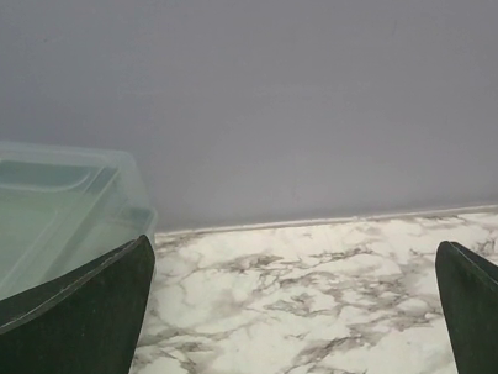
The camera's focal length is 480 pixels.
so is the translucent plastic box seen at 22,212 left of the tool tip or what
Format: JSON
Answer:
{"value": true}
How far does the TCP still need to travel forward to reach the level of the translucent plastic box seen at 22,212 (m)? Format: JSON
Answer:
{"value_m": 0.214}
